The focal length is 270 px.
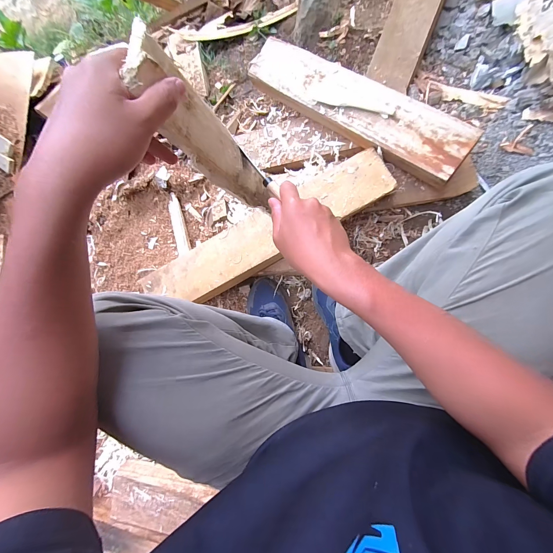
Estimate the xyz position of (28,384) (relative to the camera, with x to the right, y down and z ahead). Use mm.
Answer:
(-198, 86, 219)

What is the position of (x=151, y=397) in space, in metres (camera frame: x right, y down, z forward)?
(-0.136, 0.132, 0.298)

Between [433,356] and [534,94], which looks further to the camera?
[534,94]

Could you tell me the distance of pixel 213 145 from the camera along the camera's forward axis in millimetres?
328

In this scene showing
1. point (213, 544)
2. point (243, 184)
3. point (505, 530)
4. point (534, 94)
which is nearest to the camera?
point (505, 530)

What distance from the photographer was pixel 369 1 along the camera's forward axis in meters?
0.790

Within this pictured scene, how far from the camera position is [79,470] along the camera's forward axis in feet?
0.806

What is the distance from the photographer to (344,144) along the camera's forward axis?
0.674 m

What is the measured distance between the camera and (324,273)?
11.91 inches

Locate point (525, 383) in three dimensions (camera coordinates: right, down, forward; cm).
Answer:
(21.3, 9.2, 23.5)

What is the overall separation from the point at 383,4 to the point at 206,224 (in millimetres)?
806

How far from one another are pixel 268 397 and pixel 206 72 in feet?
3.671

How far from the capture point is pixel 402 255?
19.57 inches

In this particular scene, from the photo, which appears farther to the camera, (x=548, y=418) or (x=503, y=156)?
(x=503, y=156)

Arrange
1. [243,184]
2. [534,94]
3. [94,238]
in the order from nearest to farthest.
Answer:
[243,184] < [534,94] < [94,238]

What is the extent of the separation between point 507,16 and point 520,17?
4.3cm

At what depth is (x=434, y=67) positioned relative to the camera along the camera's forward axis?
0.730 meters

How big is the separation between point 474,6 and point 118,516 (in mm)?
1536

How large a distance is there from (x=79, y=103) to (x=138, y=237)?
66.9 cm

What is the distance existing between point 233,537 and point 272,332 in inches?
14.05

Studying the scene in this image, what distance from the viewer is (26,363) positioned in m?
0.216

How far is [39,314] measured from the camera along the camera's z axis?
210mm

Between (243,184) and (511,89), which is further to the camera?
(511,89)
